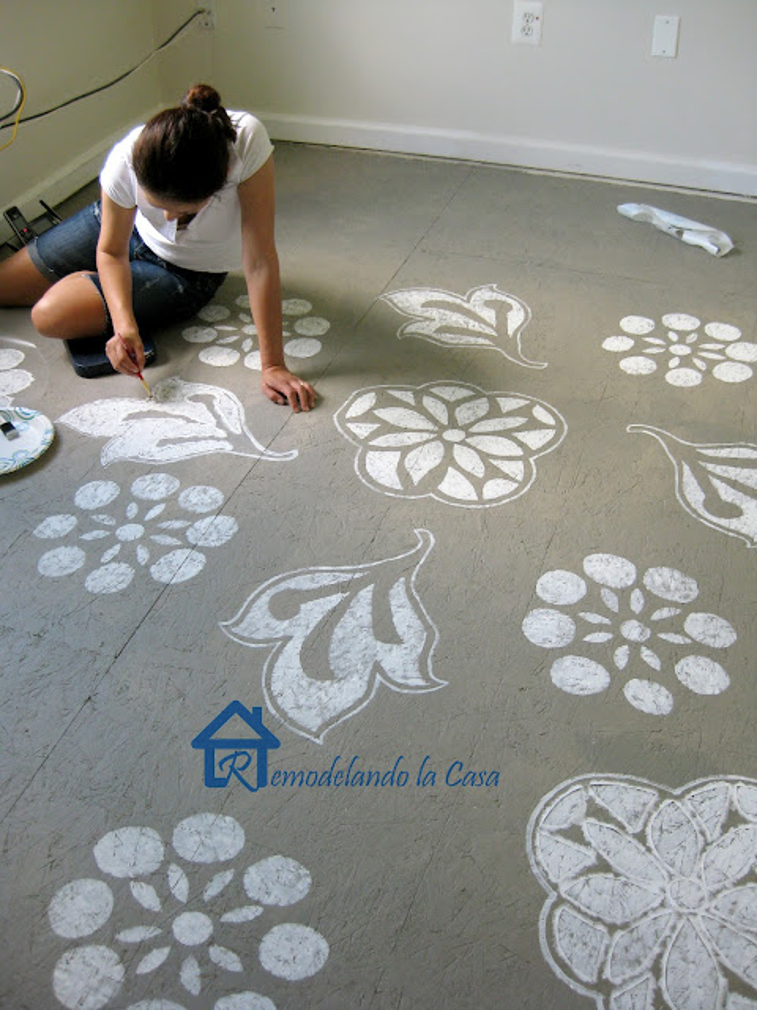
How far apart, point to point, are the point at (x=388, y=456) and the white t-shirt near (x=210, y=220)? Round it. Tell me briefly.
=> About 0.7 meters apart.
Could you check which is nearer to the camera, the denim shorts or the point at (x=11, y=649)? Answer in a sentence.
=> The point at (x=11, y=649) is closer to the camera.
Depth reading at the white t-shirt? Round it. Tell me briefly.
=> Close to 3.3 meters.
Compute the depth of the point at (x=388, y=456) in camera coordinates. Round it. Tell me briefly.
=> 3.2 meters.
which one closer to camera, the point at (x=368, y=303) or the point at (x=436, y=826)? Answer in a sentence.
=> It looks like the point at (x=436, y=826) is nearer.
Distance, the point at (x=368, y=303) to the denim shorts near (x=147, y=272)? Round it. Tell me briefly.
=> ~0.6 meters
